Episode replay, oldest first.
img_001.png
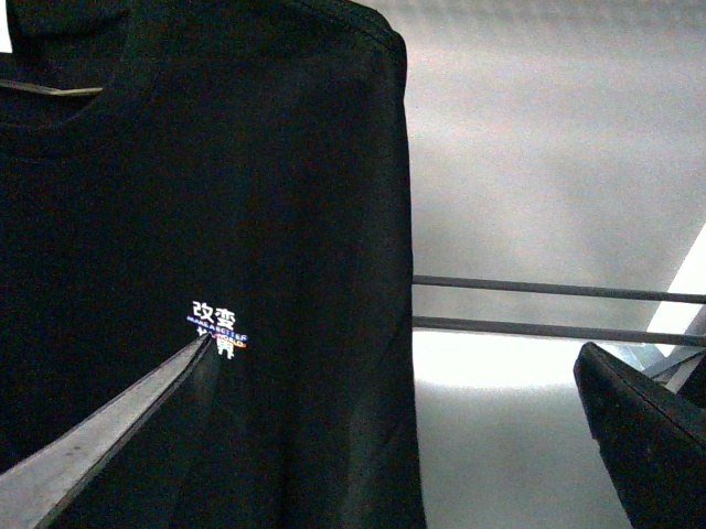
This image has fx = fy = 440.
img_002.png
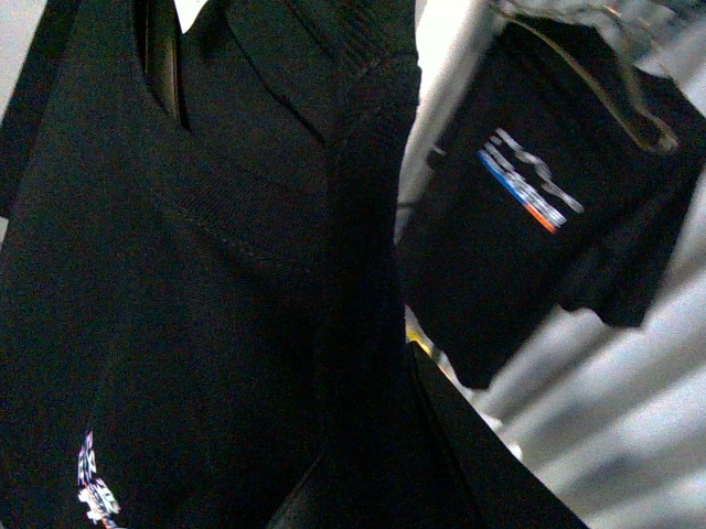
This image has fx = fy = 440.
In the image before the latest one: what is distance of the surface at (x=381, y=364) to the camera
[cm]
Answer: 24.2
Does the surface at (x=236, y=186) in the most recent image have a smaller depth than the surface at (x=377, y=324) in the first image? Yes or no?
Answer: yes
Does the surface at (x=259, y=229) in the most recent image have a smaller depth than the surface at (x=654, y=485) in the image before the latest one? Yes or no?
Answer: no
